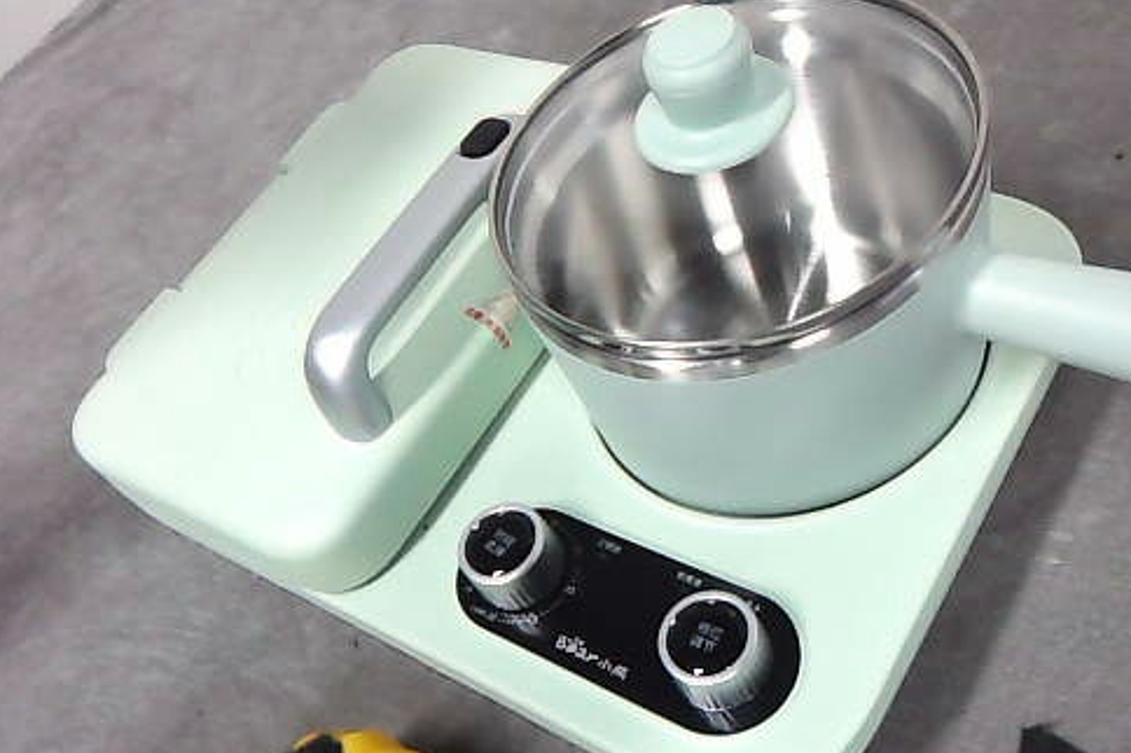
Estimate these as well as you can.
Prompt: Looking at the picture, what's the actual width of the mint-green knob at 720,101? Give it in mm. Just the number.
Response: 43

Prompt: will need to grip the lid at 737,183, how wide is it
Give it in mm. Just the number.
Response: 107

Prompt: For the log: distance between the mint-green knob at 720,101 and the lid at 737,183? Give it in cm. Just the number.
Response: 2.3

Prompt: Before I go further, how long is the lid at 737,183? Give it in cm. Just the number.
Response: 15.6

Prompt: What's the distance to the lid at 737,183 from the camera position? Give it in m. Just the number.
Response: 0.311

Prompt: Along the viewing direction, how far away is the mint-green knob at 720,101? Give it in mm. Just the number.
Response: 300

